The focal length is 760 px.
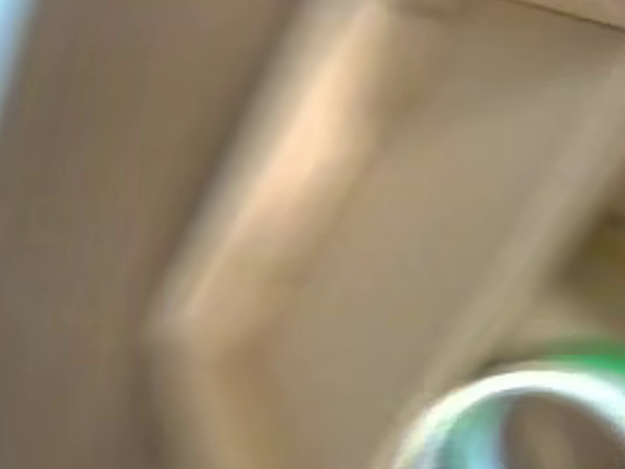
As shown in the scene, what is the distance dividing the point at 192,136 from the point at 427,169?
0.469ft

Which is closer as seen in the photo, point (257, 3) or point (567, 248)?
point (567, 248)

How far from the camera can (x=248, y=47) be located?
0.36 metres

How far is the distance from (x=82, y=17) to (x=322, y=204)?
172 millimetres

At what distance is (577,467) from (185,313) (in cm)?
18.3

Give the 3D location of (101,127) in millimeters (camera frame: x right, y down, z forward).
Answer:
(-110, -55, 400)

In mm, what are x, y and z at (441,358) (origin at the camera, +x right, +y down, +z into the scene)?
(40, 38, 231)

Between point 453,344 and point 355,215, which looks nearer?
point 453,344

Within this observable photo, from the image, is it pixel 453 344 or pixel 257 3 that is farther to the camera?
pixel 257 3

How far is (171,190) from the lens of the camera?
383mm

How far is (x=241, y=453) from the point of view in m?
0.30

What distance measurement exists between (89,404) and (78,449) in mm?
27

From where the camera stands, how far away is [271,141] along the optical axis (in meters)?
0.33

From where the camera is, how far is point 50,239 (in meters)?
0.42

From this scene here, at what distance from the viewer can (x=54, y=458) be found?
1.375 ft

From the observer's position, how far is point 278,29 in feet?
1.17

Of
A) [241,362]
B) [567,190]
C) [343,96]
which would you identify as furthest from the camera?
[241,362]

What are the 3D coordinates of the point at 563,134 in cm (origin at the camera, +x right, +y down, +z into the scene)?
(7.2, -2.9, 22.0)

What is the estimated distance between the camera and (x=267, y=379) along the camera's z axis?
1.082 ft

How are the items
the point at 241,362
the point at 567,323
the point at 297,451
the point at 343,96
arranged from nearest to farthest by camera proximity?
the point at 297,451 < the point at 567,323 < the point at 343,96 < the point at 241,362

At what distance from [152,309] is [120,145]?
0.09 meters

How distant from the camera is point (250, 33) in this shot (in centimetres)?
36.3

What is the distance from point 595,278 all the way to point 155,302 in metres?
0.21
